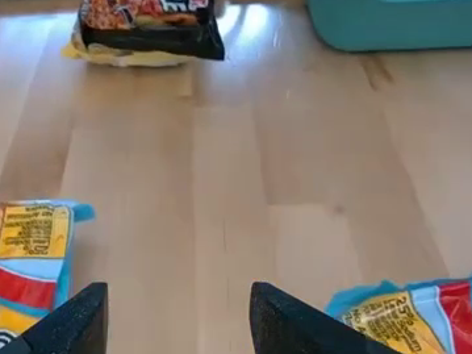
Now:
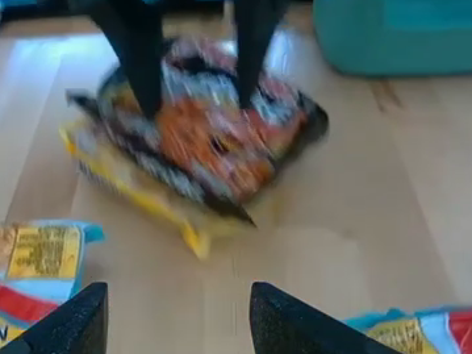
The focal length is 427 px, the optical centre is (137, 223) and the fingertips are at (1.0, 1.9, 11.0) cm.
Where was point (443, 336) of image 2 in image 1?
[434, 308]
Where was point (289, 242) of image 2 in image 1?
[280, 218]
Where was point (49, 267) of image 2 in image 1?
[38, 247]
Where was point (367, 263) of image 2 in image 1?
[358, 237]
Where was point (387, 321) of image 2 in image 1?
[379, 295]
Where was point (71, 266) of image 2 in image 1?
[61, 246]
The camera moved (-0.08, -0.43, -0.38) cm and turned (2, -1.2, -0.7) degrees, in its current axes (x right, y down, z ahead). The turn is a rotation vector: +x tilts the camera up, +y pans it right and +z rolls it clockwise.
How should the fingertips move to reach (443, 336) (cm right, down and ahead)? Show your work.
Match in image 1: (434, 308)
Lens distortion: small
With the camera's turn undone = (434, 308) rotated by (-2, 1.2, 0.7) degrees = (449, 329)
Disparity in y = 329 - 336 = -7 px, too small to triangulate
Depth by eye ≈ 19.8 cm
Right of the camera ≈ 14.4 cm
Down from the camera ≈ 5.3 cm
From the fingertips = (right, down, depth) - fingertips = (14.4, 5.3, 19.8) - (1.0, 1.9, 11.0) = (13.4, 3.4, 8.8) cm
Would closing now pinch that exact spot? no
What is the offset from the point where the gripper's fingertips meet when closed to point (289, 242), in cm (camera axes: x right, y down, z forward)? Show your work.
Match in image 1: (280, 218)
Lens distortion: small
With the camera's turn undone = (280, 218) rotated by (-2, 1.2, 0.7) degrees = (290, 235)
Disparity in y = 235 - 242 = -7 px, too small to triangulate
Depth by eye ≈ 27.2 cm
Right of the camera = (x - centre x) · depth / focal length = (289 - 137) · 27.2 / 427 = 9.7 cm
Down from the camera = (y - centre y) · depth / focal length = (242 - 223) · 27.2 / 427 = 1.2 cm
From the fingertips = (right, down, depth) - fingertips = (9.7, 1.2, 27.2) - (1.0, 1.9, 11.0) = (8.7, -0.7, 16.2) cm
Would closing now pinch that exact spot? no
